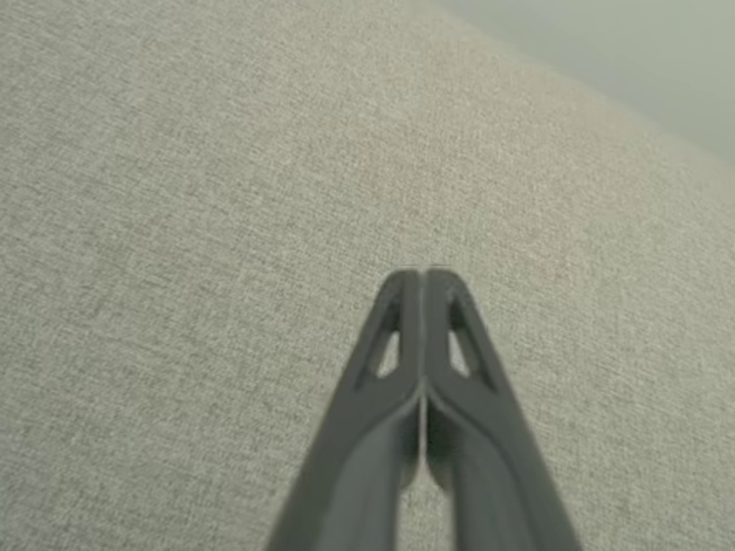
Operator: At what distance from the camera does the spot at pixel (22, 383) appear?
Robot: About 16 centimeters.
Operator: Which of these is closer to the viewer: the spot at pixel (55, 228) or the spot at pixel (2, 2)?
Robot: The spot at pixel (55, 228).
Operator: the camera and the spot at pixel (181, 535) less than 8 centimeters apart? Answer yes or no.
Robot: No.
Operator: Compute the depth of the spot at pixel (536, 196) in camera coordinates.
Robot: About 29 centimeters.
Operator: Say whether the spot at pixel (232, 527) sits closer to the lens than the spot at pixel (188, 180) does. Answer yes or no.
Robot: Yes.
